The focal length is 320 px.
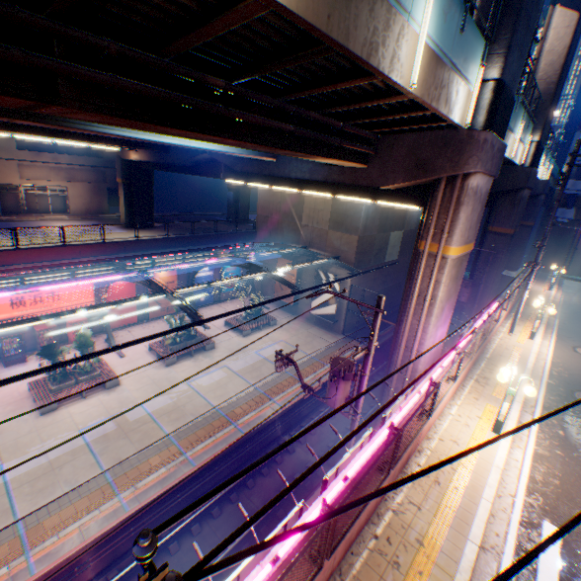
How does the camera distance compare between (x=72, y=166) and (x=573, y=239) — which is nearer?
(x=573, y=239)

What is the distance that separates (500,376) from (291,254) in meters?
21.1

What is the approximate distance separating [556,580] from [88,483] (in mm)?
15733

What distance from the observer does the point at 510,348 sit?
641 inches

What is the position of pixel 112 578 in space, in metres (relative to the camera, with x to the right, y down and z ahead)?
(-6.42, 10.34, 11.56)

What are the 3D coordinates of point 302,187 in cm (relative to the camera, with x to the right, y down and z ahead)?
(69, -586, 1776)

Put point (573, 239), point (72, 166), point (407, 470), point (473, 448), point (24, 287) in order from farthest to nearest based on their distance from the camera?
1. point (72, 166)
2. point (573, 239)
3. point (24, 287)
4. point (407, 470)
5. point (473, 448)

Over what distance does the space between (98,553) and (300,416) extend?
11.6m

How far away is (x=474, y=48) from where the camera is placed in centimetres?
971

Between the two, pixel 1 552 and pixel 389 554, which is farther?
pixel 1 552

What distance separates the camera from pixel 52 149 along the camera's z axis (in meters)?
35.3

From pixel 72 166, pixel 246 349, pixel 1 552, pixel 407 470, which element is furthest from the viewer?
pixel 72 166

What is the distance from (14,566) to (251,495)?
28.3 feet

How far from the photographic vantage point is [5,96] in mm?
4927

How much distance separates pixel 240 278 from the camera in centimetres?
1948

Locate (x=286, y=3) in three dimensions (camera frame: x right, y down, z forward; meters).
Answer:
(-0.06, -4.02, 4.31)

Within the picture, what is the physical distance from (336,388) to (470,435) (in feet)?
14.2

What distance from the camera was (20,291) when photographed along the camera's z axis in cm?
1411

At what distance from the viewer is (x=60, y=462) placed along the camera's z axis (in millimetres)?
14194

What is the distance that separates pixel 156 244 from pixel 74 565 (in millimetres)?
19981

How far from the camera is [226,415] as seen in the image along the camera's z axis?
18.1 m

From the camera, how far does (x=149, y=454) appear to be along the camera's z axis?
15.2 meters

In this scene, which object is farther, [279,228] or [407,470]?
[279,228]
